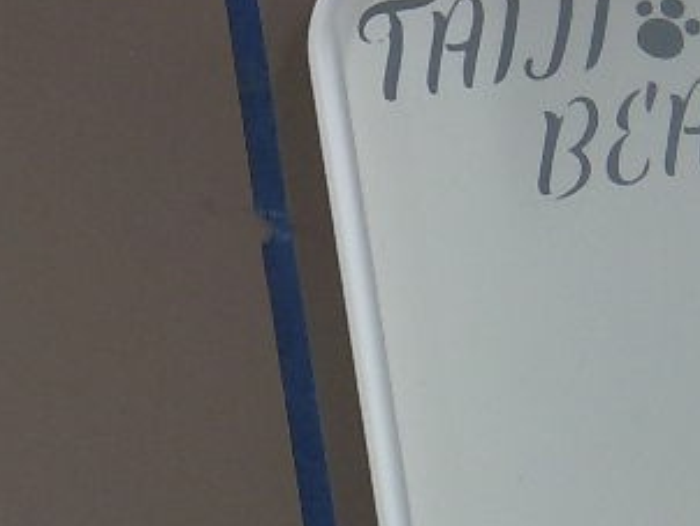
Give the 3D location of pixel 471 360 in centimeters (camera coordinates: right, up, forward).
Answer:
(3.7, -3.0, 33.9)

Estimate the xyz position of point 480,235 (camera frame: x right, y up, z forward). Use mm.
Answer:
(40, 9, 339)

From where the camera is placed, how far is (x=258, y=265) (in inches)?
13.15

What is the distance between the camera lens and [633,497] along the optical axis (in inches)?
13.56

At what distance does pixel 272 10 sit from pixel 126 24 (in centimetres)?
4.5

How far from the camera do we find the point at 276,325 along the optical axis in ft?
1.099

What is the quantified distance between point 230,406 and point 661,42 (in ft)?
0.571

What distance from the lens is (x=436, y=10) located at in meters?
0.336

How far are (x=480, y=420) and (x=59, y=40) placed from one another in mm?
176

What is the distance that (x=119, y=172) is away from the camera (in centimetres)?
32.9

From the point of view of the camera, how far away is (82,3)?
0.327m

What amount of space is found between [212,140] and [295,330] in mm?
64

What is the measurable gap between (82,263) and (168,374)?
4.4 cm

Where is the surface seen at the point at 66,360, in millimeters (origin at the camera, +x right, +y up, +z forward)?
(-88, -30, 329)

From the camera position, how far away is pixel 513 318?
34.0 centimetres

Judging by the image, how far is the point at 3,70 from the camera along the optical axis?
325 mm

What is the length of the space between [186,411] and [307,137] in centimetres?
9.3

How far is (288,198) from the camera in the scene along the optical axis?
0.334 meters
